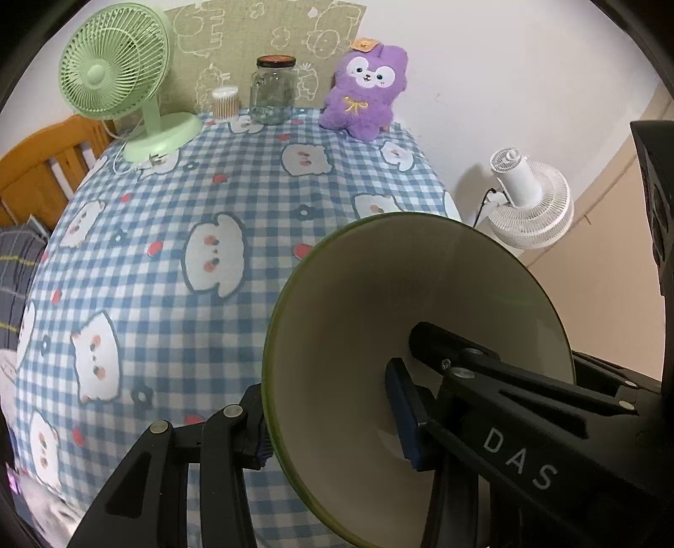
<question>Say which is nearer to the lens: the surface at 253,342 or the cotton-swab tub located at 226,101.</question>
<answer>The surface at 253,342.</answer>
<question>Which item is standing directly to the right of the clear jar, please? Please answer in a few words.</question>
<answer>The purple plush toy</answer>
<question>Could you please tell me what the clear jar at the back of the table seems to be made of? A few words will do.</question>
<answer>Clear glass or plastic</answer>
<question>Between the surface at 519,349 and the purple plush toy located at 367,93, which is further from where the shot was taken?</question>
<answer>The purple plush toy located at 367,93.</answer>
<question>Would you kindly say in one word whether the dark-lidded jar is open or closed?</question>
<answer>Closed</answer>
